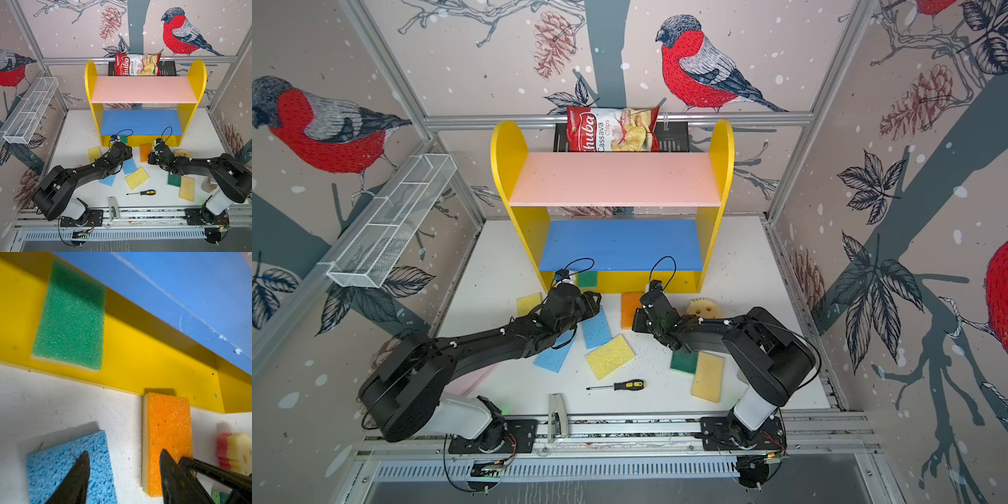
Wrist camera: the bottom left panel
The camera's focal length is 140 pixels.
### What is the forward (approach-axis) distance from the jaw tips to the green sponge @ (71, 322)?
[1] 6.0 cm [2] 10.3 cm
[2] 10.3 cm

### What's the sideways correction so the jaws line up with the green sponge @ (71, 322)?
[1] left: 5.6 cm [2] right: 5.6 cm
[1] left: 5.6 cm

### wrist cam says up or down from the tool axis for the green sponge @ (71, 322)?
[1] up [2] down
[1] up

